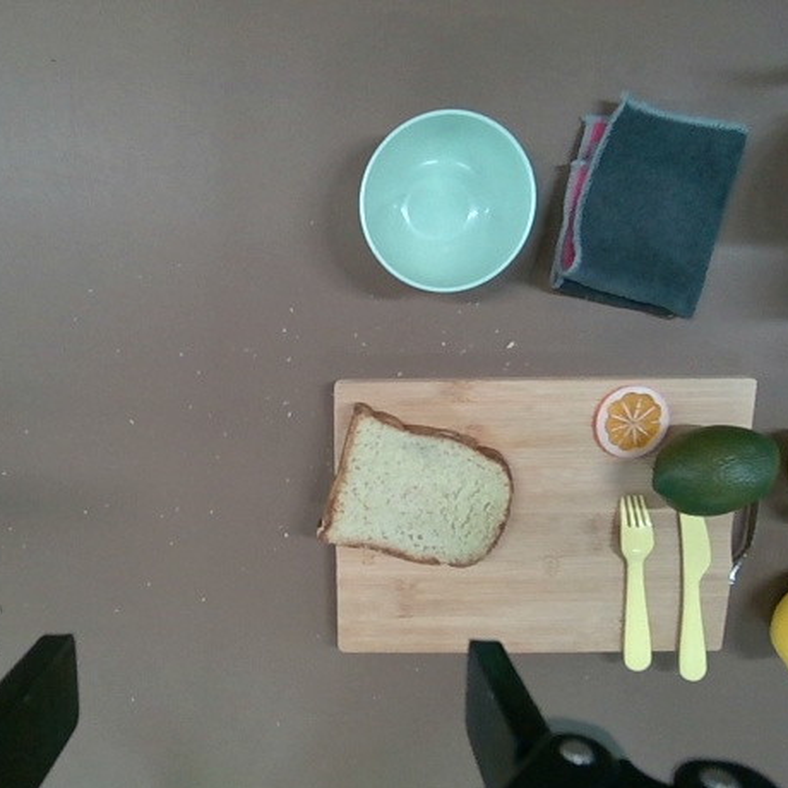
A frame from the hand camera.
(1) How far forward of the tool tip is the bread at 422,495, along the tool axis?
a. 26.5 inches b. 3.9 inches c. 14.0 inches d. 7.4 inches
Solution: c.
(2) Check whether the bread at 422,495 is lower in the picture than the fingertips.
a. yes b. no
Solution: b.
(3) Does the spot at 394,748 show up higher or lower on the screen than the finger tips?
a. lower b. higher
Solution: a.
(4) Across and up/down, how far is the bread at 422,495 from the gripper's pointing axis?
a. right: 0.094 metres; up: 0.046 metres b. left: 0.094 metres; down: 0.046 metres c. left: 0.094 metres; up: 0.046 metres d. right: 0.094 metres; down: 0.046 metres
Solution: d.
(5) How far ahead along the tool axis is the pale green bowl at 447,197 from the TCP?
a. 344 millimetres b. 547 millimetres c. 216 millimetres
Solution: a.
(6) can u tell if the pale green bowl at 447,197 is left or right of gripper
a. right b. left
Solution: a.
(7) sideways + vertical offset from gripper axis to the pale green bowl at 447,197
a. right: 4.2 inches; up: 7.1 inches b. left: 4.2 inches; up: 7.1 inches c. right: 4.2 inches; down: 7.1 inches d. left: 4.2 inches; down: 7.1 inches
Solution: a.
